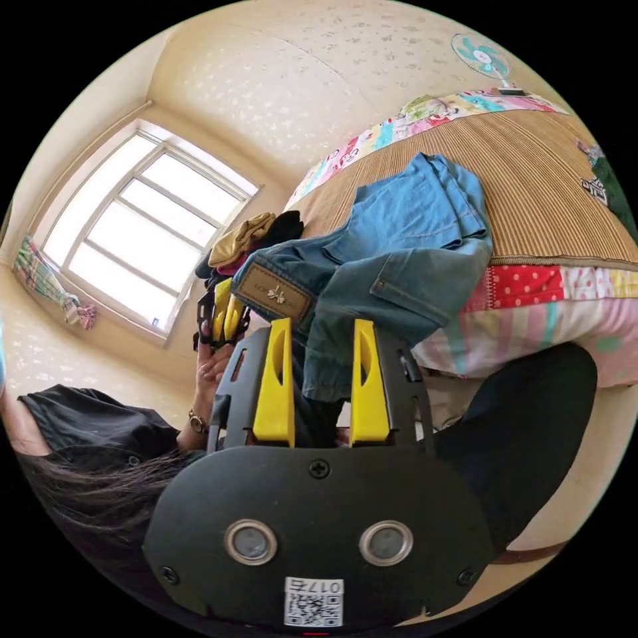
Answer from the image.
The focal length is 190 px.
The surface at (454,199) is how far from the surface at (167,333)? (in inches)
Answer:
Approximately 79.1 in.
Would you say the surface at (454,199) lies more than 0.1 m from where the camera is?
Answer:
Yep.
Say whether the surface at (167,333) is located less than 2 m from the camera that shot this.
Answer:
Yep.
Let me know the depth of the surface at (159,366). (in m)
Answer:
Approximately 1.323 m.
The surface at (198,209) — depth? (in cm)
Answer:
Approximately 152.4 cm.
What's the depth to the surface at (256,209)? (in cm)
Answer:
Approximately 176.1 cm.
